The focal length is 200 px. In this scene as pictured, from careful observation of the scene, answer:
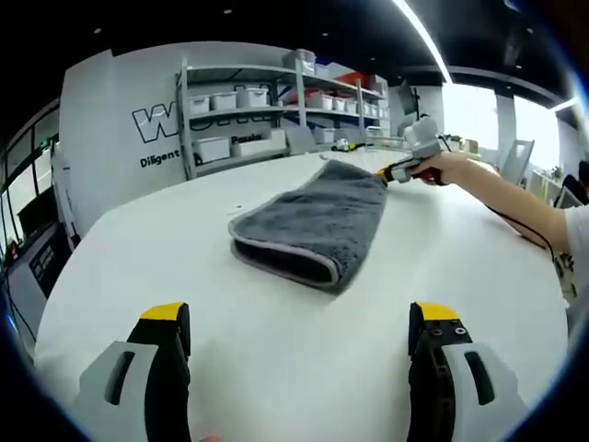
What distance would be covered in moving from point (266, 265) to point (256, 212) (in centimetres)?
9.3

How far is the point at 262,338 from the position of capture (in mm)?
127

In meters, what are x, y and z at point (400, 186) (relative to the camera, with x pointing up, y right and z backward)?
(0.088, 0.265, -0.449)

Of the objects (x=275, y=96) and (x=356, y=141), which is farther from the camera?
(x=356, y=141)

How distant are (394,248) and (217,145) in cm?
224.6

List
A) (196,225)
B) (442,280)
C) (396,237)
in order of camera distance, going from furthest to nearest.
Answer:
(196,225) > (396,237) > (442,280)

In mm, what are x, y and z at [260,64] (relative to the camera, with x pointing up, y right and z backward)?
(2441, -585, -2300)

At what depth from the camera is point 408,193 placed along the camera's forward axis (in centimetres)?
39.7

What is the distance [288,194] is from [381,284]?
21.4 cm

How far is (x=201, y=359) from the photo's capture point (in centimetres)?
10.5

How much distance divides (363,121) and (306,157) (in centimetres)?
290.5

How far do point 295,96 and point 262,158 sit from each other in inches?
49.44

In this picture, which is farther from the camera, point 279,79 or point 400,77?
point 400,77

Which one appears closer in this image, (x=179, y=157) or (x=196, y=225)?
(x=196, y=225)

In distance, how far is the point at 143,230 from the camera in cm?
33.2

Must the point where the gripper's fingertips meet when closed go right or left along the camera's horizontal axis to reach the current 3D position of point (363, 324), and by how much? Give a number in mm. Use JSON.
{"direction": "right", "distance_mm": 53}

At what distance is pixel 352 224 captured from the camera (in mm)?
241

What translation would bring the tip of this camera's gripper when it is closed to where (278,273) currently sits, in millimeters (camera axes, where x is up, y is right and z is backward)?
(-5, -18, -72)

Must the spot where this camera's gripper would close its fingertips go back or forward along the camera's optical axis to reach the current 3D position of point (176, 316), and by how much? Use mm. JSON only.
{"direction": "back", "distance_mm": 42}

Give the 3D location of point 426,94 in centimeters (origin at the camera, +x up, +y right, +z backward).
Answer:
(400.5, 408.0, -419.9)

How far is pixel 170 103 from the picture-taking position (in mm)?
1717

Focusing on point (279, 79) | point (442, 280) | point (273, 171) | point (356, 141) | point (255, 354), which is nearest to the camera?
point (255, 354)

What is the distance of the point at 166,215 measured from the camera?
0.399 metres

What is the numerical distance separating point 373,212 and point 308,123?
3.457 meters

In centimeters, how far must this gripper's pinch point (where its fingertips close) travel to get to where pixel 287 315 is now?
3.7

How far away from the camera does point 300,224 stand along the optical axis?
0.245 metres

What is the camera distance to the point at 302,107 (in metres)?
2.269
